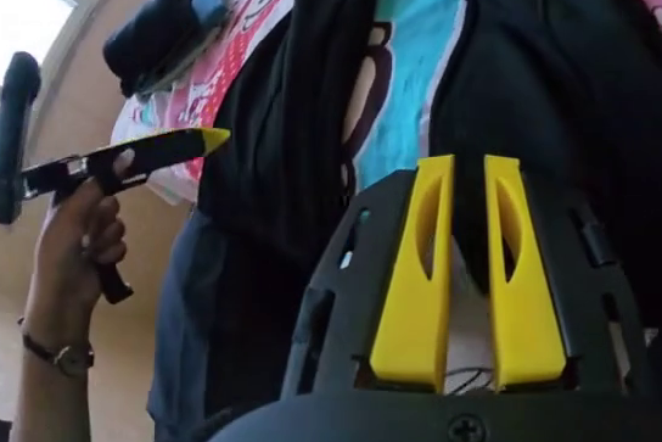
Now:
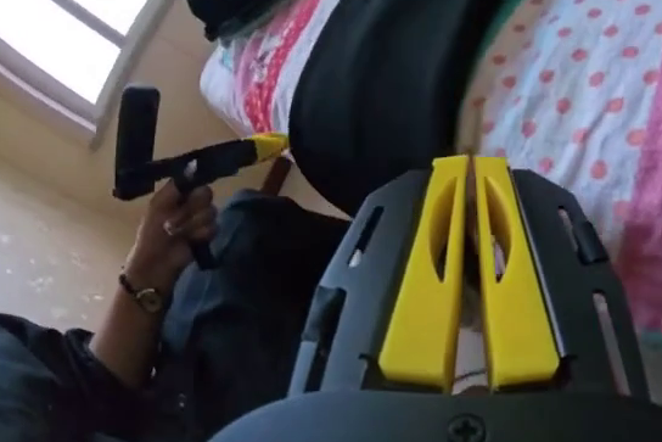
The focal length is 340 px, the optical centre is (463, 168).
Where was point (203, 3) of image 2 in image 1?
[121, 58]
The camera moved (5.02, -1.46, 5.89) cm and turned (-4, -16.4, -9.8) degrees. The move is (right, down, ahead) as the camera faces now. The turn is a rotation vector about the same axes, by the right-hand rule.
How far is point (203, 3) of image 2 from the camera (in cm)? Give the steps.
In image 1: (121, 58)
Lens distortion: too large to triangulate
Estimated depth ≈ 48.9 cm
